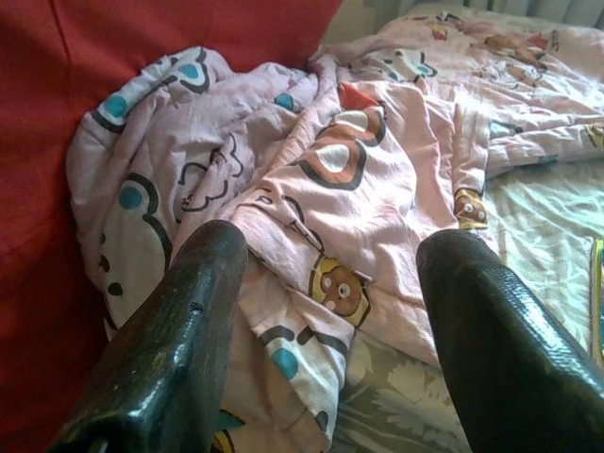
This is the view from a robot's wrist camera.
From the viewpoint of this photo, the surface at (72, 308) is 17.7 in away.
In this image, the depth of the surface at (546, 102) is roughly 27.5 in.
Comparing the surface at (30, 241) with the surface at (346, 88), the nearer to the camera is the surface at (30, 241).
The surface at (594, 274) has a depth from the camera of 16.0 in.
